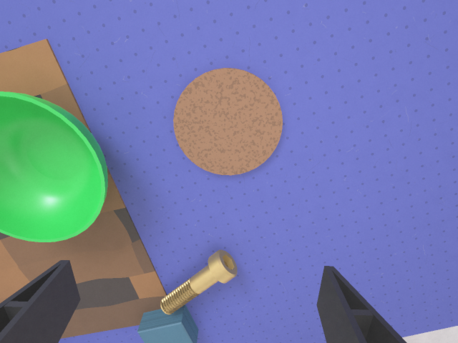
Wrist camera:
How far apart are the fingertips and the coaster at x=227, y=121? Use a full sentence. The coaster sits 7.0 inches from the gripper's fingertips.
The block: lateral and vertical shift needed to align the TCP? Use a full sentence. Along its own axes, the gripper should go toward the block by 2.3 inches left and 8.7 inches down.
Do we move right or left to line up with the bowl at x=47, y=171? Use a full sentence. Relative to the end effector, the bowl falls on the left.
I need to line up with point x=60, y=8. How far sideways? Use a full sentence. Relative to the jaws, the side-to-side position of point x=60, y=8 is 4.8 inches left.
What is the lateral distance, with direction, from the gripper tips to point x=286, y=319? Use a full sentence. The arm's lateral step to align the jaws with point x=286, y=319 is 3.0 inches right.
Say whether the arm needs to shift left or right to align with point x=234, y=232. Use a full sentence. In this image, point x=234, y=232 sits on the gripper's right.
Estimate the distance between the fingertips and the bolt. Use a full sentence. Measured from the fingertips, the bolt is 8.7 inches away.
